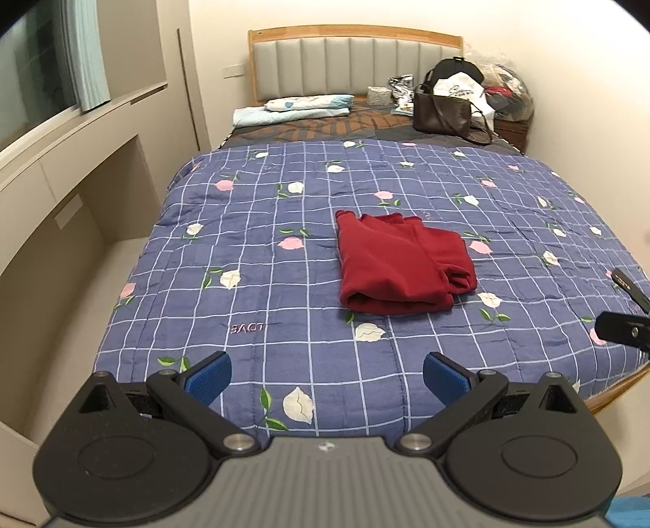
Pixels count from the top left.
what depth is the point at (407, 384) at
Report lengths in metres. 0.421 m.
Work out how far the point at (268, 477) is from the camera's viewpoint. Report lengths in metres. 0.051 m.
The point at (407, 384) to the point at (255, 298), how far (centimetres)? 30.7 cm.
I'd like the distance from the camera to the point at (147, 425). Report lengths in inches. 2.4 in.
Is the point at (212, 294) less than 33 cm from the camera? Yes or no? No.
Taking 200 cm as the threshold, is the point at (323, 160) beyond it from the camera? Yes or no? No.
